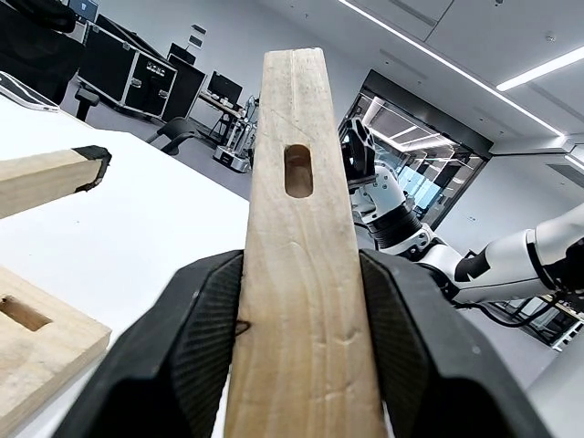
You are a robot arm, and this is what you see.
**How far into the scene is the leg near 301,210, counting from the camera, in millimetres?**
99 millimetres

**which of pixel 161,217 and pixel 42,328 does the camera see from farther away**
pixel 161,217

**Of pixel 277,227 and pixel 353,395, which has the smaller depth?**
pixel 353,395

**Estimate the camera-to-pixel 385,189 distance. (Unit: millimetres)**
355 millimetres

